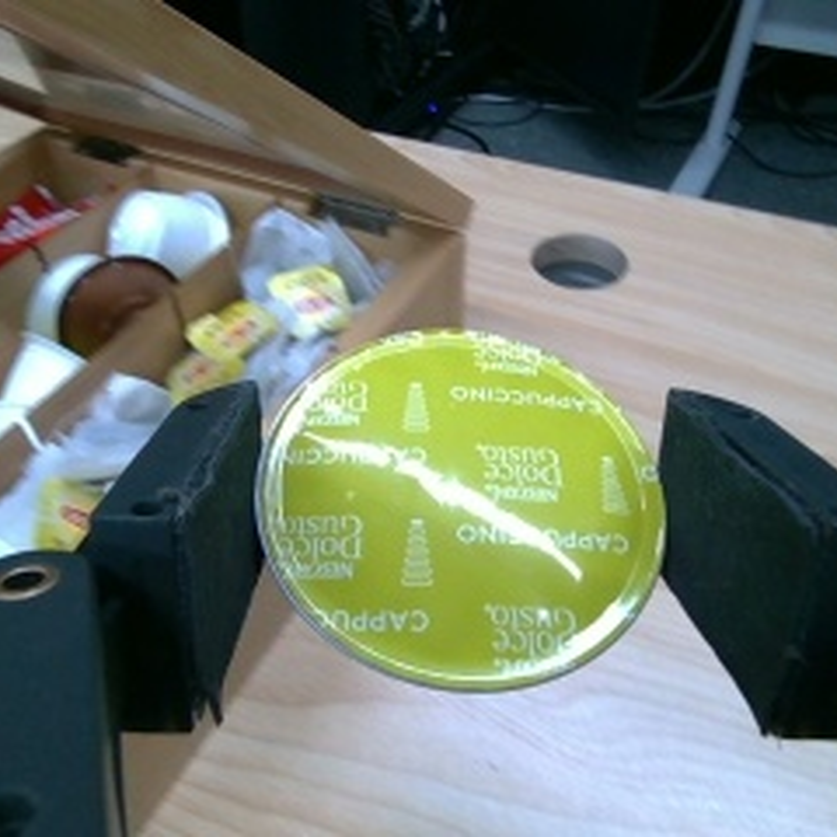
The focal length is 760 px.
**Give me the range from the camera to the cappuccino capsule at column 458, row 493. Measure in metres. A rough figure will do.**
around 0.09 metres

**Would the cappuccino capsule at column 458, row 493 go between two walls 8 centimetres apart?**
yes

